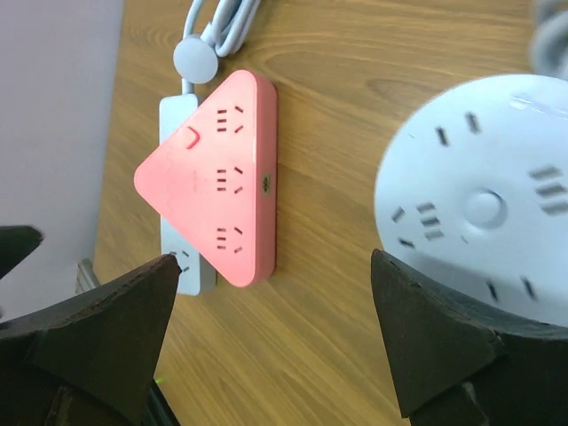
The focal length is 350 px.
Which side edge of the image does the round white socket block seen at column 472, row 185 fail to be nearer to than the pink adapter seen at column 208, row 179, left or right?
=> left
After img = np.fliplr(img), which side of the round white socket block seen at column 472, row 185 is the pink adapter seen at column 208, row 179 on, right or left?
=> right
Is the claim 'the pink adapter seen at column 208, row 179 is nearer the camera than the round white socket block seen at column 472, row 185' false?
=> yes
If a function returns true when its first argument is farther from the camera, does `check(the pink adapter seen at column 208, row 179, the round white socket block seen at column 472, row 185)` return true?
=> yes
